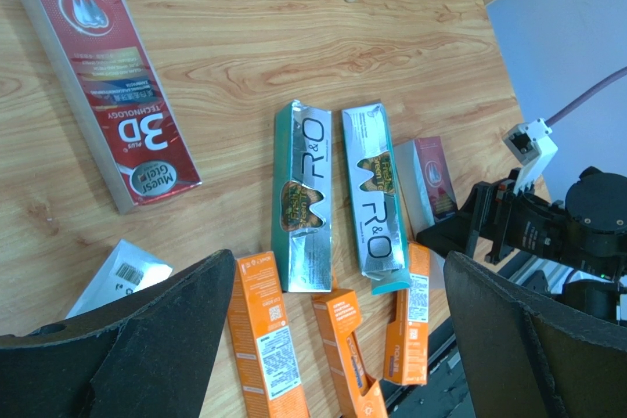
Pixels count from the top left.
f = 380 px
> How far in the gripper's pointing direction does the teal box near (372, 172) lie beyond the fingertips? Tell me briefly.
About 22.4 centimetres.
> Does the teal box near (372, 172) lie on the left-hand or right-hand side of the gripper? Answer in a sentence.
It's right for the teal box near (372, 172).
